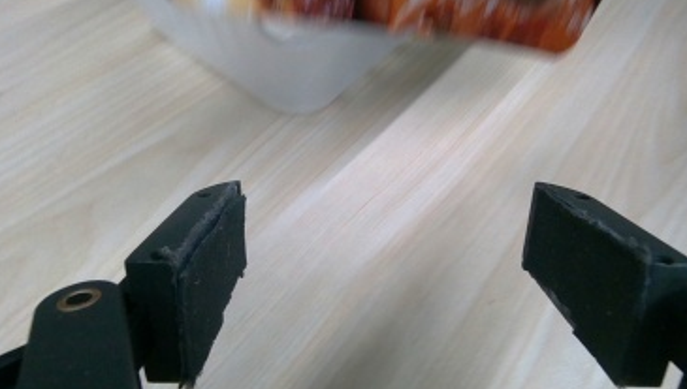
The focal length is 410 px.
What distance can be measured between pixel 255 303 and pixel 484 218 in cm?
10.1

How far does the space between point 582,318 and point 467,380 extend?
0.074 metres

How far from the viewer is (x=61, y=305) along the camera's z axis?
63mm

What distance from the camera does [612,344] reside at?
0.073 m

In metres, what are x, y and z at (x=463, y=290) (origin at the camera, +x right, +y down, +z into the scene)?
(0.047, 0.037, 0.160)

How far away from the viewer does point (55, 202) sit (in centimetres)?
17.8

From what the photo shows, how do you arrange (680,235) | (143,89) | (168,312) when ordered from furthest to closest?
(143,89) > (680,235) > (168,312)

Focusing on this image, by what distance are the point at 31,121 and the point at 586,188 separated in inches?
10.50

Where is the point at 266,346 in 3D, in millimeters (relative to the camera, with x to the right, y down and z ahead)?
(-28, 55, 149)

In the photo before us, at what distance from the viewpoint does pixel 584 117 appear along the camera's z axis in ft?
0.676

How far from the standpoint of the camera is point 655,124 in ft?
0.670

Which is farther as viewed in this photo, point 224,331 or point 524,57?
point 524,57

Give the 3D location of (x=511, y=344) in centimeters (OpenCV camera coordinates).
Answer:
(6.1, 5.5, 14.9)

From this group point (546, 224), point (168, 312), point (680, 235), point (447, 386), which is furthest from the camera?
point (680, 235)

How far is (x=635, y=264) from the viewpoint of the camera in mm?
68

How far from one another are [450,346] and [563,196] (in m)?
0.082

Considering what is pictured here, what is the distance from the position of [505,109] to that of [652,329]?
0.159m

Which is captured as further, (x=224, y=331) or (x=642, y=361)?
(x=224, y=331)

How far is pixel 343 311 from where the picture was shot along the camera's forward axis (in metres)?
0.156

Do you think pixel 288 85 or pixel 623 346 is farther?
pixel 288 85

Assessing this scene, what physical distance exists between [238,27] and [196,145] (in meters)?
0.062

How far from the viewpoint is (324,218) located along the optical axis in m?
0.175

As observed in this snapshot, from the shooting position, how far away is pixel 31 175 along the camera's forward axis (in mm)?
184
